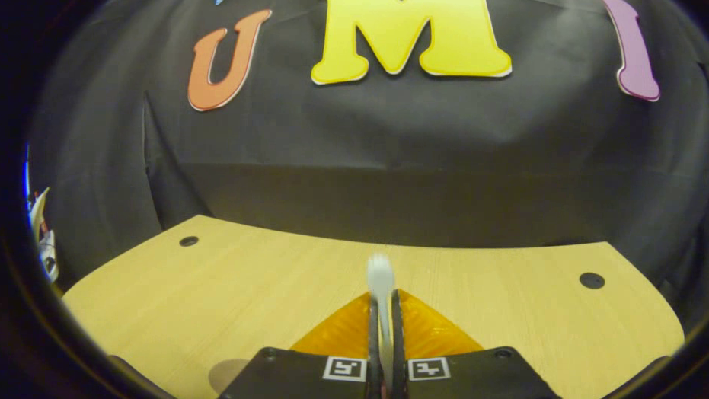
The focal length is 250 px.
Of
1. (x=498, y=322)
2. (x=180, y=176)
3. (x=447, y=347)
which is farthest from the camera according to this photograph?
(x=180, y=176)

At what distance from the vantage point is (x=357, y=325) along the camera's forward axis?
0.105 meters

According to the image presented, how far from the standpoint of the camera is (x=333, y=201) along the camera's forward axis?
451mm

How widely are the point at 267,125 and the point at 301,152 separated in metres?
0.103

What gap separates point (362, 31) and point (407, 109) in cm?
18.6

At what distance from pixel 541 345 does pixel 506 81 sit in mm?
412

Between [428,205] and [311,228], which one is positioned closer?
[428,205]

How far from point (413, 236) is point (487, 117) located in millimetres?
265

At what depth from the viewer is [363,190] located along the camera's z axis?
1.384ft

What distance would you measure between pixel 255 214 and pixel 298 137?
0.779 feet

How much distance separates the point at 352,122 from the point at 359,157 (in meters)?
0.068

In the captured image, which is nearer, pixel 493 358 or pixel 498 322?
pixel 493 358

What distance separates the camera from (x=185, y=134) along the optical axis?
527mm

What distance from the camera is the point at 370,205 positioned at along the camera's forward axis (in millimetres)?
431

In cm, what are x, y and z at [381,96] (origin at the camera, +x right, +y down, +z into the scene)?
(3.8, -18.6, 35.5)

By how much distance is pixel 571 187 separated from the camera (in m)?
0.288

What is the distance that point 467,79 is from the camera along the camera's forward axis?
0.296 metres

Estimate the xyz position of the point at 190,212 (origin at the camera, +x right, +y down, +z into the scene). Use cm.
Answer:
(-51.2, 5.0, 62.7)

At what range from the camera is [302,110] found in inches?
16.17

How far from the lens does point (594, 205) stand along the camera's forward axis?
0.916 ft

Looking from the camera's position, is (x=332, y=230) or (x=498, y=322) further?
(x=332, y=230)

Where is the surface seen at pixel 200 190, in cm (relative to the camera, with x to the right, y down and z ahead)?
(-42.9, -2.1, 57.8)

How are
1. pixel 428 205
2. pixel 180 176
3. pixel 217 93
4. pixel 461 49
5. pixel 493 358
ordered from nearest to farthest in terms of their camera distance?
pixel 493 358 → pixel 461 49 → pixel 428 205 → pixel 217 93 → pixel 180 176
